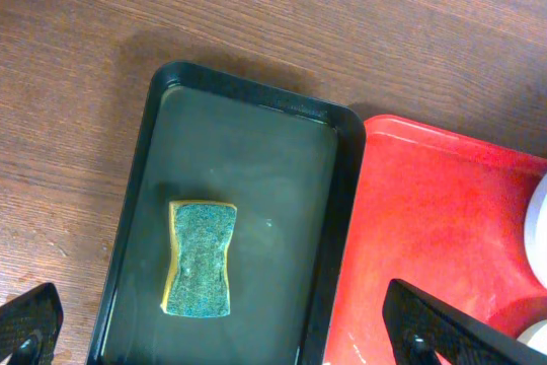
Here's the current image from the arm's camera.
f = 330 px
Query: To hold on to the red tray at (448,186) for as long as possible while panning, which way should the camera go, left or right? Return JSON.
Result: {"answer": "right"}
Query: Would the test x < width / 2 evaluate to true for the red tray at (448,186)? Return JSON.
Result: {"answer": "no"}
